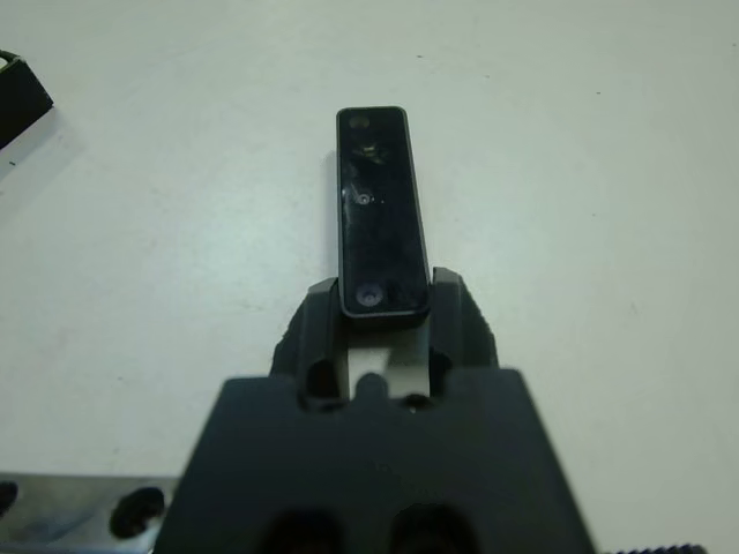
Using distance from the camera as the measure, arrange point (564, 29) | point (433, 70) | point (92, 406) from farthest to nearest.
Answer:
point (564, 29)
point (433, 70)
point (92, 406)

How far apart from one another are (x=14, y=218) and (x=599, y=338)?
0.209 m

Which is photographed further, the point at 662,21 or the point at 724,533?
the point at 662,21

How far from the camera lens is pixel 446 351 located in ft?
0.255

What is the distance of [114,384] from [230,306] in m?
0.038

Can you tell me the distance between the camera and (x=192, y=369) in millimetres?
101

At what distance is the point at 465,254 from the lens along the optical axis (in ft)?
0.427

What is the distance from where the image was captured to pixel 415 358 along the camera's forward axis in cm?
11.2

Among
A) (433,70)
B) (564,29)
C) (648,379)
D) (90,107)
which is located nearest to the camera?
(648,379)

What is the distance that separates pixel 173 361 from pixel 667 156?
0.769 feet

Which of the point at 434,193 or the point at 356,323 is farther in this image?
the point at 434,193

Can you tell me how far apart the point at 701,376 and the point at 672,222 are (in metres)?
0.070

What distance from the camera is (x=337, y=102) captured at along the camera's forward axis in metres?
0.157

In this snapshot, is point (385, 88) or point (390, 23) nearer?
point (385, 88)

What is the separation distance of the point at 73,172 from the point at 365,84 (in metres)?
0.127

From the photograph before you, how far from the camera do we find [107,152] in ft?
0.428

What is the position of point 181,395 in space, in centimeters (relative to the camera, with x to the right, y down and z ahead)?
(-5.7, 2.8, 9.8)

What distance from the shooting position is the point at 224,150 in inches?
5.42

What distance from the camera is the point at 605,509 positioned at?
0.099m

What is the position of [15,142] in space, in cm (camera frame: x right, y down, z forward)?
(-14.3, -6.0, 12.8)

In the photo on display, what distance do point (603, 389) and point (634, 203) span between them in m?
0.091

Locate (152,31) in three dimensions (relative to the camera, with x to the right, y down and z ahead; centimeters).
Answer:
(-11.3, -13.1, 16.5)

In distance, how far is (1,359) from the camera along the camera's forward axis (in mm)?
96
